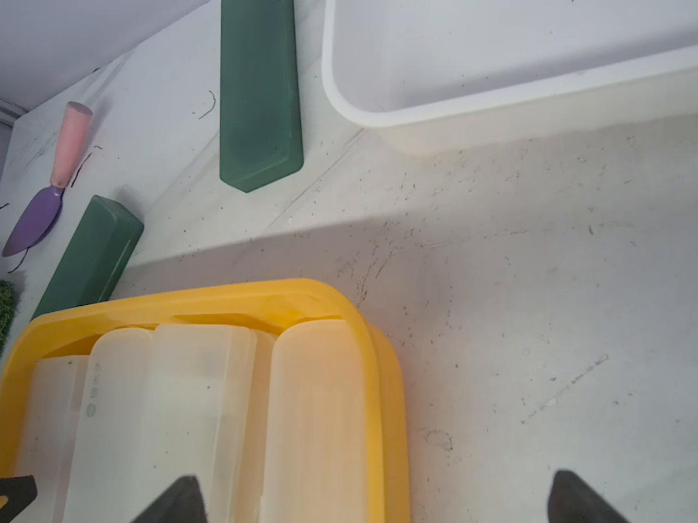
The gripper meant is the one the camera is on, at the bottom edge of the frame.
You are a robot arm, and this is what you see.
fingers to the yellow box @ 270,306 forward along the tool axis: 14 cm
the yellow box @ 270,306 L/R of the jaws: Left
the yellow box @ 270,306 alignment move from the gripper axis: 6 cm to the left, 3 cm down
